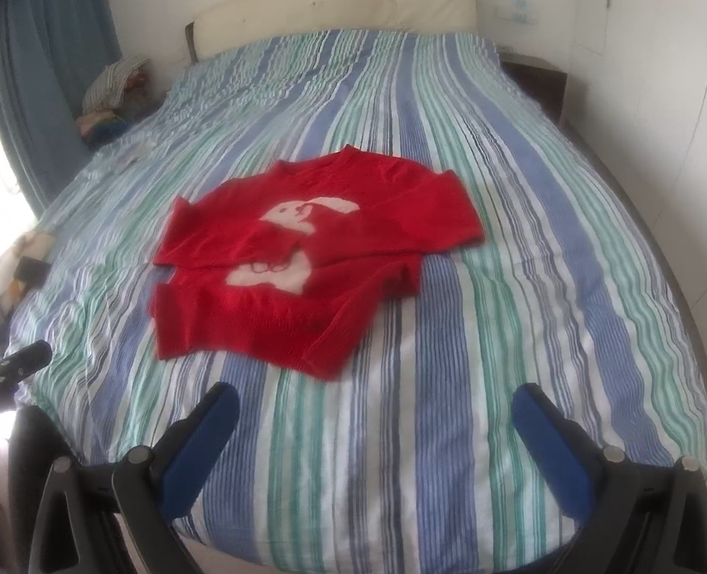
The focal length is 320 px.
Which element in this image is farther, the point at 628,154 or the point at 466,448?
the point at 628,154

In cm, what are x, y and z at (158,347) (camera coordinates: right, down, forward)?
(-24.3, 7.3, 34.2)

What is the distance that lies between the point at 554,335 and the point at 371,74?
3.750 feet

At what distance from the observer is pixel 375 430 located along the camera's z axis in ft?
0.879

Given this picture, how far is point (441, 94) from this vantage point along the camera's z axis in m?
0.765

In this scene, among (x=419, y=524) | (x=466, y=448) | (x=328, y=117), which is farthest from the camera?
(x=328, y=117)

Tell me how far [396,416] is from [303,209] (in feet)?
1.080

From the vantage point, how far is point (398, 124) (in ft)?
2.088

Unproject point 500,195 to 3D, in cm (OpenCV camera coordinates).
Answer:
(21.8, -13.8, 43.3)

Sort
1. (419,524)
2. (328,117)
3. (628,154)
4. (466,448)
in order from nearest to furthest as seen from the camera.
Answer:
(419,524) → (466,448) → (328,117) → (628,154)

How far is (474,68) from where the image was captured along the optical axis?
953 mm

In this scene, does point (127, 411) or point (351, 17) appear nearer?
point (127, 411)

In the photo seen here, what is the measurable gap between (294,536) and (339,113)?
833mm

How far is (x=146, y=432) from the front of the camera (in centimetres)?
27.8

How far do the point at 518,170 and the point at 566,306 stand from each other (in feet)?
0.892

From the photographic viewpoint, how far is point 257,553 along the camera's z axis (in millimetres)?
209

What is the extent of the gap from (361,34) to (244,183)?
1.241 m

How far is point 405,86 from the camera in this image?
2.859 feet

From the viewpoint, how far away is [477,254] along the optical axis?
15.07 inches

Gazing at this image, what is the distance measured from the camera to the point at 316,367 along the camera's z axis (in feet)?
0.985

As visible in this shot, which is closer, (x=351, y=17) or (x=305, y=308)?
(x=305, y=308)

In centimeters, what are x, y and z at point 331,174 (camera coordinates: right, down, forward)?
(-3.8, -18.9, 51.8)

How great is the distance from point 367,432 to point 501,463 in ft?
0.412
